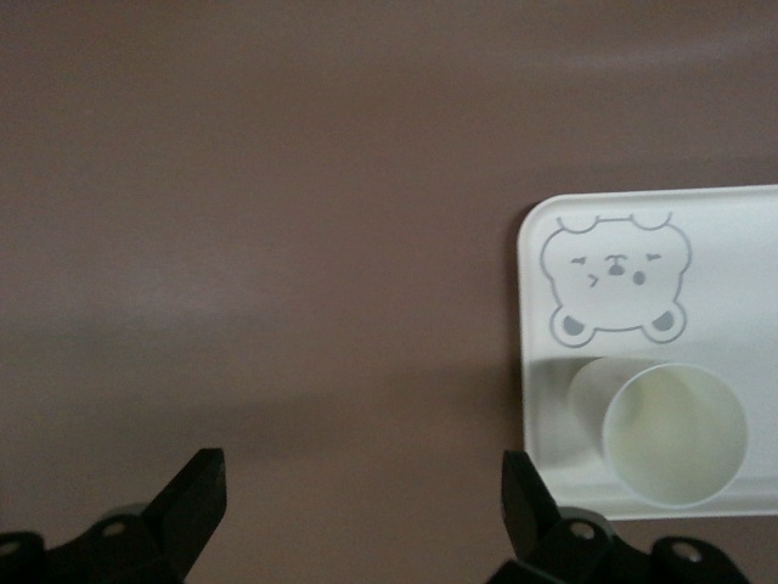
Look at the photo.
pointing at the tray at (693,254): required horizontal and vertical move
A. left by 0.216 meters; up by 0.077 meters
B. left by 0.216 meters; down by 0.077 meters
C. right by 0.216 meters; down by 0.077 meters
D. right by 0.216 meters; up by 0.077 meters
D

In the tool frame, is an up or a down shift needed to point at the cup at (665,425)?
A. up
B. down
B

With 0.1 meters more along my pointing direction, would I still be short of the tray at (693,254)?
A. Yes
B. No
A

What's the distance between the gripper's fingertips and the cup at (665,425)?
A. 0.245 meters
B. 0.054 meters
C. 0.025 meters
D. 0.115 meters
A

